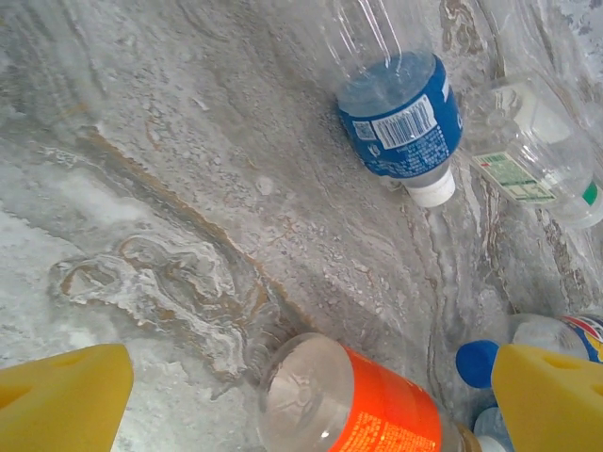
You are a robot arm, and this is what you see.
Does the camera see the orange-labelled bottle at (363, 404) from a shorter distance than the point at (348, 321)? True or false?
True.
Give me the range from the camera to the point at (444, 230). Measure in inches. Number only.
11.1
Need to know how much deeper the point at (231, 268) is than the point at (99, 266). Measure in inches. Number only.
1.2
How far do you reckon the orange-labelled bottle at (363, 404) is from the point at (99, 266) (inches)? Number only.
5.2
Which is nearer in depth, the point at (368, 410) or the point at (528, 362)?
point at (528, 362)
